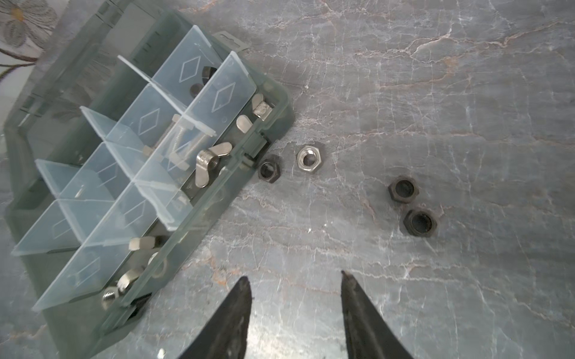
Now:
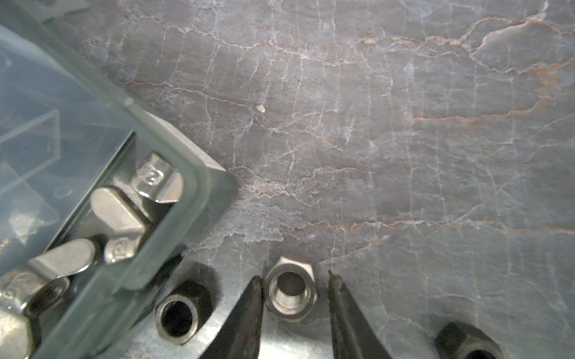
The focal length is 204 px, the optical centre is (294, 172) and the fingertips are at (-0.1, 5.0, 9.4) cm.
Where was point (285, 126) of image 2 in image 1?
[317, 93]
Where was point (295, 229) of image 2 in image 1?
[320, 138]
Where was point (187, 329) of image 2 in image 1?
[270, 175]
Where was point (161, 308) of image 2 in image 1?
[260, 167]
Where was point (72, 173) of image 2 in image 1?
[229, 111]
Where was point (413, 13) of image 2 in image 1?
[381, 39]
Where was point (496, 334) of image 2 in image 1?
[420, 184]
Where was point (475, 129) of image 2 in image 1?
[411, 89]
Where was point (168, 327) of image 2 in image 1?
[262, 173]
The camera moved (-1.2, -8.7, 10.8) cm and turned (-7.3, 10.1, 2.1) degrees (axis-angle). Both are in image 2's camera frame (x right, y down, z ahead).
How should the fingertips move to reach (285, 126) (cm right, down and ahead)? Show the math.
Match in image 1: (317, 93)
Lens distortion: small, but non-square pixels can throw off triangulation
Estimated depth ≈ 10.6 cm
Right of the camera = (x − centre x) × depth ÷ focal length = (285 − 294) × 10.6 ÷ 204 = -0.5 cm
Down from the camera = (y − centre y) × depth ÷ focal length = (126 − 172) × 10.6 ÷ 204 = -2.4 cm
From the fingertips = (right, down, depth) − fingertips = (-0.5, -2.4, 10.6) − (-0.1, 5.0, 9.4) = (-0.4, -7.4, 1.2) cm
Would closing now pinch that exact spot? no
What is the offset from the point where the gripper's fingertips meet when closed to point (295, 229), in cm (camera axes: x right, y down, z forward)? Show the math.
Match in image 1: (320, 138)
Lens distortion: small
Corrected for the turn = (320, 138) rotated by (7.3, -10.1, -2.1) degrees = (282, 111)
Parallax in y = 111 − 229 = -118 px
Pixels from centre = 111 − 172 = -61 px
Depth = (focal length × move down − pixels from centre × move ahead) ÷ parallax = (204 × (-8.7) − (-61) × 10.8) ÷ (-118) = (-1774.8 − (-658.8)) ÷ (-118) = -1116 ÷ (-118) = 9.5 cm
Right of the camera = (x − centre x) × depth ÷ focal length = (295 − 294) × 9.5 ÷ 204 = 0.0 cm
Down from the camera = (y − centre y) × depth ÷ focal length = (229 − 172) × 9.5 ÷ 204 = 2.7 cm
From the fingertips = (right, down, depth) − fingertips = (0.0, 2.7, 9.5) − (-0.1, 5.0, 9.4) = (0.1, -2.3, 0.1) cm
Would closing now pinch that exact spot? no
